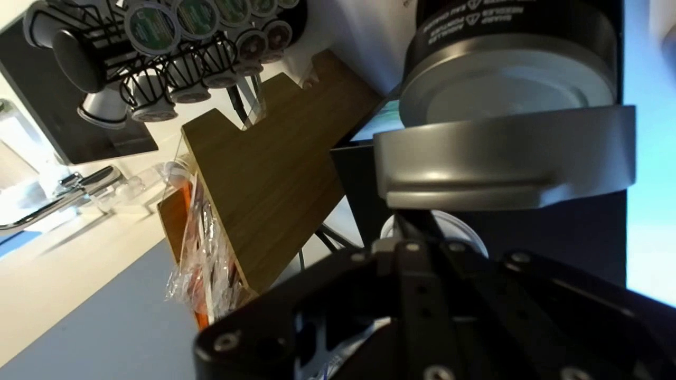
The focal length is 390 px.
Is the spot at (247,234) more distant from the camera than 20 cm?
yep
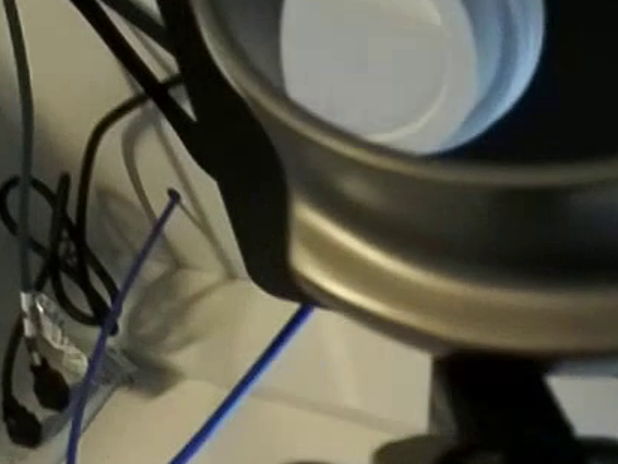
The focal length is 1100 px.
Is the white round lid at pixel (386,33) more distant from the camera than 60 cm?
nope
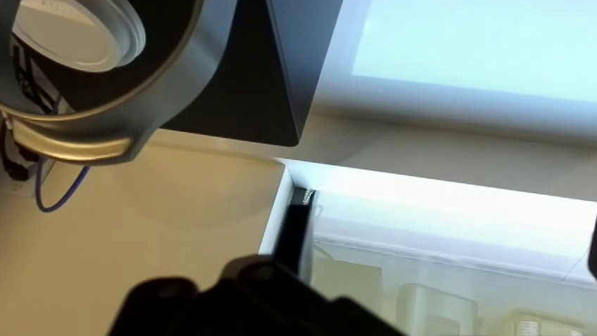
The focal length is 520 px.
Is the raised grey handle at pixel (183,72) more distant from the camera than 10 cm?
yep
